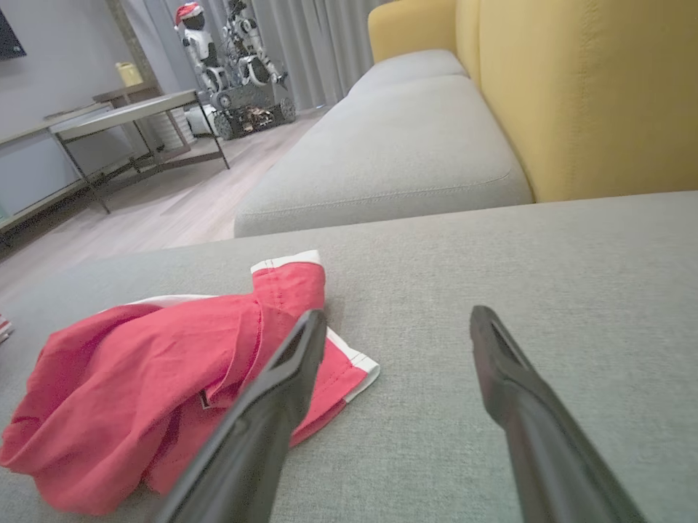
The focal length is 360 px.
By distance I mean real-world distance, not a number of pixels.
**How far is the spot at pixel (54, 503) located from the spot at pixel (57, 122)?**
~2.825 m

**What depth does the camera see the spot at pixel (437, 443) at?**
~0.187 m

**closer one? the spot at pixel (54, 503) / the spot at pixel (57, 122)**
The spot at pixel (54, 503)

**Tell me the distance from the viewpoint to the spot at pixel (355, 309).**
~0.296 m

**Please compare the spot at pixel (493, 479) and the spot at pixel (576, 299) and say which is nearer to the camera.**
The spot at pixel (493, 479)

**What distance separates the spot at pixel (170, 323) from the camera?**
~0.231 m

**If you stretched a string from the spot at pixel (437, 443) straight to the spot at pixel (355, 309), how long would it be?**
~0.133 m

